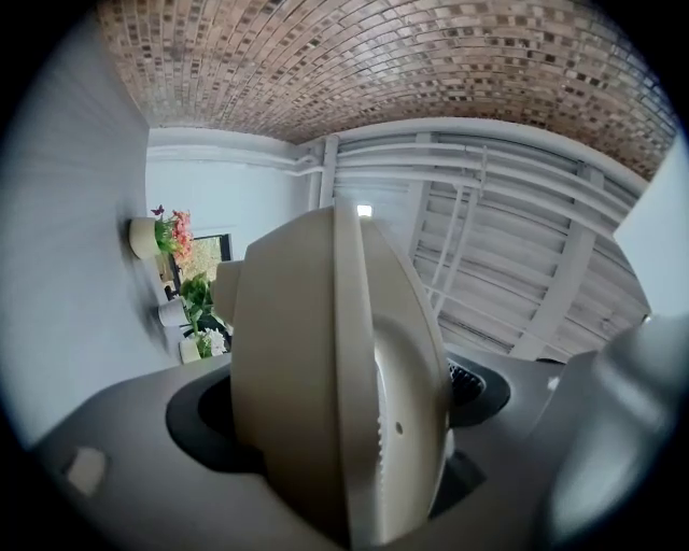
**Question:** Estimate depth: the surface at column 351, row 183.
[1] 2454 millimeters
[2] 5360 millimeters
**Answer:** [1]

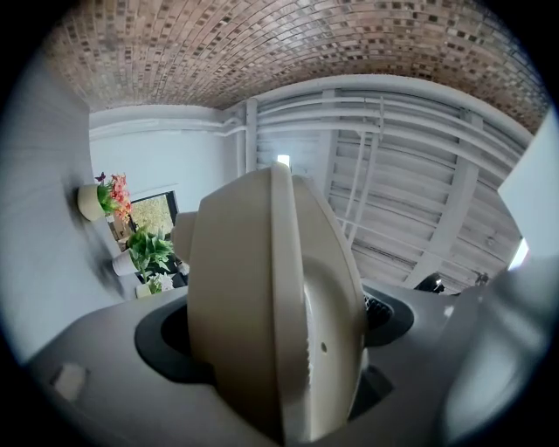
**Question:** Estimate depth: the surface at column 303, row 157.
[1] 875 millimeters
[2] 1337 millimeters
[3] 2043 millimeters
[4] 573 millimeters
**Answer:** [3]

